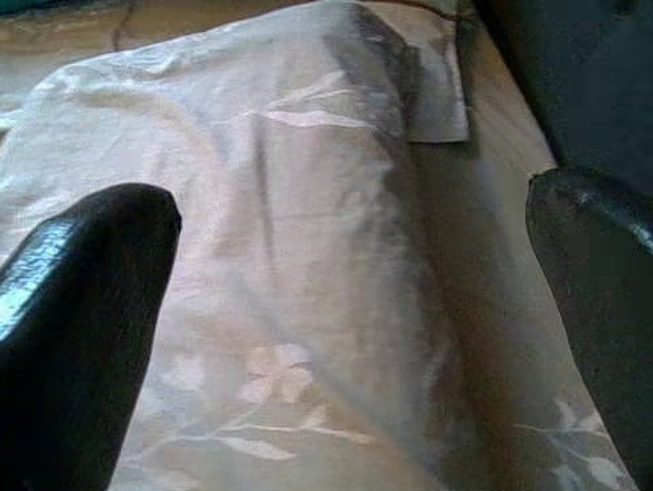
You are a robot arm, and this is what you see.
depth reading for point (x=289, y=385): 270mm
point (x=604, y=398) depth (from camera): 78mm
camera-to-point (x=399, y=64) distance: 533mm
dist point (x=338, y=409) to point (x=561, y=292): 186mm
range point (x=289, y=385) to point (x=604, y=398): 207mm
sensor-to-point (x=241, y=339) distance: 295mm
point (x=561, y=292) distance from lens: 89mm
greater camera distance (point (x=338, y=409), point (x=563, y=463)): Point (x=563, y=463)
